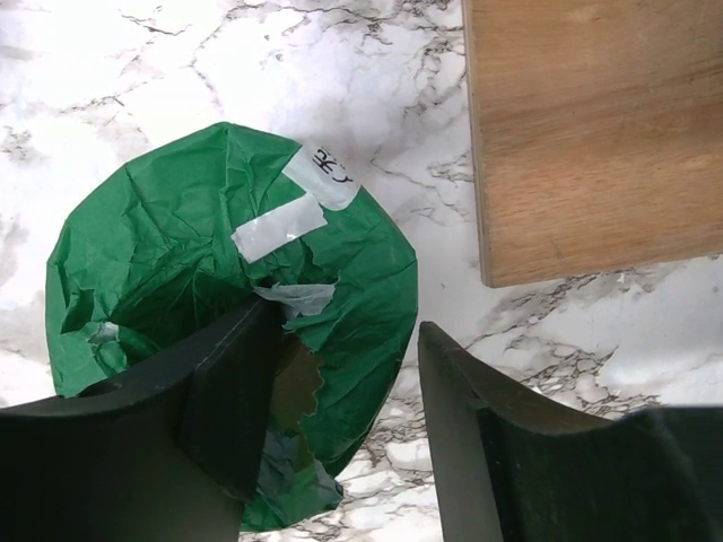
Input: i need the depth for the spot at x=278, y=296
Output: It's about 11.6 cm away.
Input: depth from camera for the spot at x=671, y=324
Output: The depth is 27.7 cm.
Input: If you measured from the camera, would the spot at x=566, y=351 or the spot at x=131, y=409 be closer?
Output: The closer one is the spot at x=131, y=409.
Input: What is the Euclidean distance between the spot at x=566, y=351 and the spot at x=278, y=296?
Output: I get 21.9 cm.
Input: does the spot at x=360, y=456 sit further than 51 cm away from the lens
True or false?
Output: false
Input: What's the length of the vector from the spot at x=671, y=324 to the spot at x=464, y=337?
Output: Just about 13.5 cm.
Input: Quick one: depth of the spot at x=464, y=337?
Output: 26.3 cm.
Input: Report the depth value at the spot at x=253, y=335.
Output: I'd say 11.1 cm.
